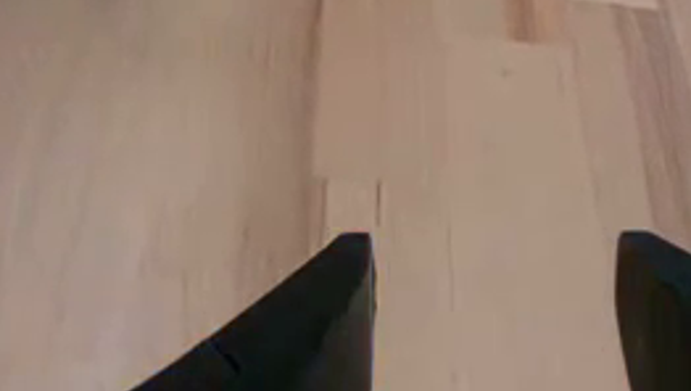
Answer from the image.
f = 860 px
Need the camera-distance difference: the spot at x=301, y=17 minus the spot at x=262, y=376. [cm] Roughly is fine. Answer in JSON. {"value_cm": 23}
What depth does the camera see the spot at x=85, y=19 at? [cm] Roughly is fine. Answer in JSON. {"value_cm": 28}
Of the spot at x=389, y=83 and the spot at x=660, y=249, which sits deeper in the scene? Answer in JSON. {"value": "spot at x=389, y=83"}
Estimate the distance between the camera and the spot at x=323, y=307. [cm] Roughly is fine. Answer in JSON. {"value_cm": 8}
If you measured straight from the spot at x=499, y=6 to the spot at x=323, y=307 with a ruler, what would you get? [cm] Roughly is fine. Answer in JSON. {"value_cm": 26}
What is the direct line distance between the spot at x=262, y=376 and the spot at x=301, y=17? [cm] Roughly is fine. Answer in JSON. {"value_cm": 24}
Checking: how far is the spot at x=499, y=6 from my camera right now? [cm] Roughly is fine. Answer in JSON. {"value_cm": 32}
